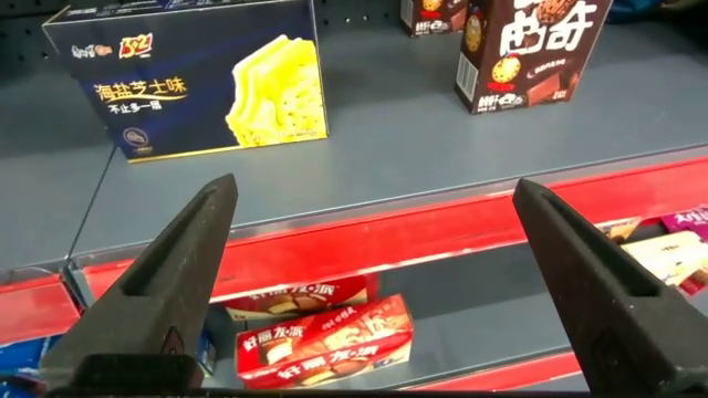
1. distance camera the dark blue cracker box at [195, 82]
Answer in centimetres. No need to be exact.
24 cm
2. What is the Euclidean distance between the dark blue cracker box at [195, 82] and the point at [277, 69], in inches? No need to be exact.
2 in
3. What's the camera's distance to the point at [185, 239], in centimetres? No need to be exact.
9 cm
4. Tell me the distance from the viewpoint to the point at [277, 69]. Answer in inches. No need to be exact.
10 in
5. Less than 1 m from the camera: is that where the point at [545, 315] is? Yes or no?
Yes
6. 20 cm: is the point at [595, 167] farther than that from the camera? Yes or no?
Yes
